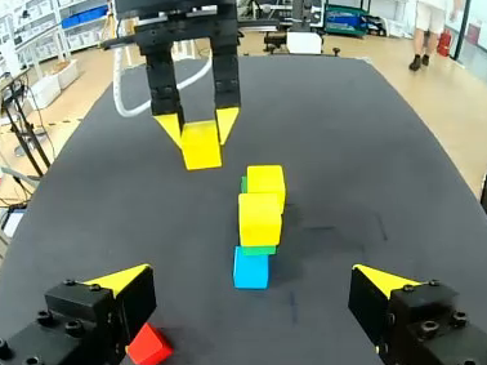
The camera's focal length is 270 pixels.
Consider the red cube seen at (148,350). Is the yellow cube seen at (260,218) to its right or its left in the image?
right
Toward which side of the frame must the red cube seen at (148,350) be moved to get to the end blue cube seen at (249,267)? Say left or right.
right
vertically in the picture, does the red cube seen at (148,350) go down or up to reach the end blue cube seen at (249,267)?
up
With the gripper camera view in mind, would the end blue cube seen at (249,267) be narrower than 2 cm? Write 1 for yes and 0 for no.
0
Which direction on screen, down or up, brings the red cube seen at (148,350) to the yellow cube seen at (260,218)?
up
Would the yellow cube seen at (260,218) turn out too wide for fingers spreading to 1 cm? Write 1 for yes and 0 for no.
1
